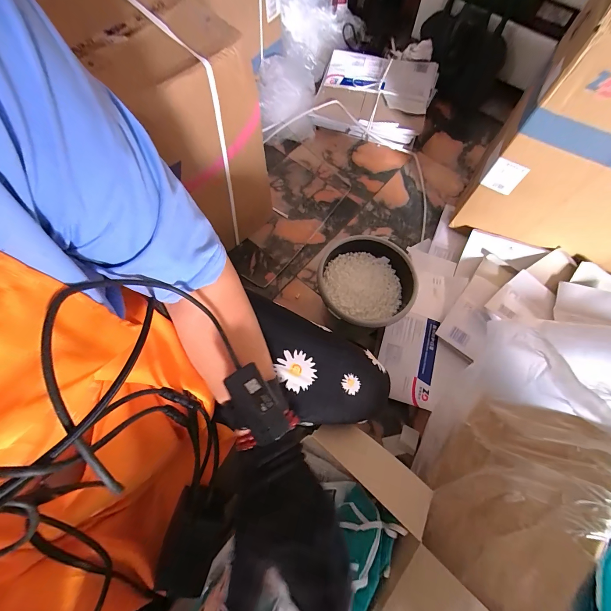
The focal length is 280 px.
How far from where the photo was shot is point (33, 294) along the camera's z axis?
173 millimetres

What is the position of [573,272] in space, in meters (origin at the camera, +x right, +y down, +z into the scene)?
(0.801, -0.098, 0.850)

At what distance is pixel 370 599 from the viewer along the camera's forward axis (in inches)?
13.80

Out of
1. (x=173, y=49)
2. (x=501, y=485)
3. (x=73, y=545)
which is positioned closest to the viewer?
(x=73, y=545)

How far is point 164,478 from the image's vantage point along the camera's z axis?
360 mm

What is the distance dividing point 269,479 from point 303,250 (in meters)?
0.818

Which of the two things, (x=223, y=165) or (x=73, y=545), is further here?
(x=223, y=165)

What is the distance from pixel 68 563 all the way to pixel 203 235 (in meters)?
0.334

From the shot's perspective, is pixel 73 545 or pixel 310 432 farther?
pixel 310 432

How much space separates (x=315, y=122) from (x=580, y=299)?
1.090 meters

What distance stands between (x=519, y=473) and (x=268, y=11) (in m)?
1.408

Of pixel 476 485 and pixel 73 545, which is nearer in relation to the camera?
pixel 73 545

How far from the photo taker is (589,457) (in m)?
0.325

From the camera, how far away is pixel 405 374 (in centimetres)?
78.7

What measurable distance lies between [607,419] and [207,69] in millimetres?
819

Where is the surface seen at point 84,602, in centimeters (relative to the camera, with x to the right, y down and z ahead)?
(-20.8, 27.9, 26.8)

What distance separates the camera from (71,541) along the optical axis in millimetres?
272

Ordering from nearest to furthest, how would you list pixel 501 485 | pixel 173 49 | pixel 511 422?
pixel 501 485, pixel 511 422, pixel 173 49

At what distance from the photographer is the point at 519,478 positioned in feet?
1.116

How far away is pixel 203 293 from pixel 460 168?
4.109 ft

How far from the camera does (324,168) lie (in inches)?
44.55

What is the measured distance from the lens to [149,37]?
1.856 ft

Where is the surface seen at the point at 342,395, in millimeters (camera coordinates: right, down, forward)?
(47, 114, 358)
